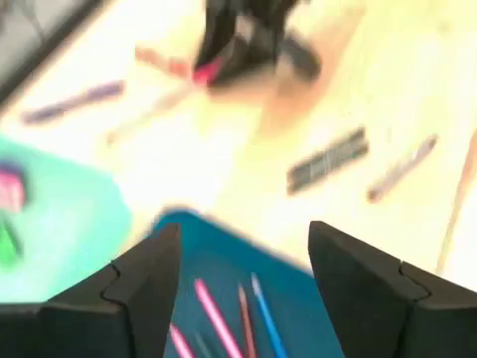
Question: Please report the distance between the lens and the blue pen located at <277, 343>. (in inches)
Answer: roughly 9.5 inches

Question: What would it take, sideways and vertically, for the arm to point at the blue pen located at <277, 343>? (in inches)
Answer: 1.4 inches right and 5.5 inches down

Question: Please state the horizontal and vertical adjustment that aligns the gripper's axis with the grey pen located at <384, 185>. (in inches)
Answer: 5.4 inches right and 1.7 inches down

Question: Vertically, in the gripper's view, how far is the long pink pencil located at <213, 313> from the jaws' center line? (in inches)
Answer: 5.1 inches down

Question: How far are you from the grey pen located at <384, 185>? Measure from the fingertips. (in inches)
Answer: roughly 8.8 inches

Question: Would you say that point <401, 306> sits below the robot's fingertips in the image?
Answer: yes

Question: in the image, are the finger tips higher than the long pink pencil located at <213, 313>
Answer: yes

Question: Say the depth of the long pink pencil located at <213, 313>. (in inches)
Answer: roughly 10.1 inches

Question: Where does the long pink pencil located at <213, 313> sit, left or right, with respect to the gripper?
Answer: left

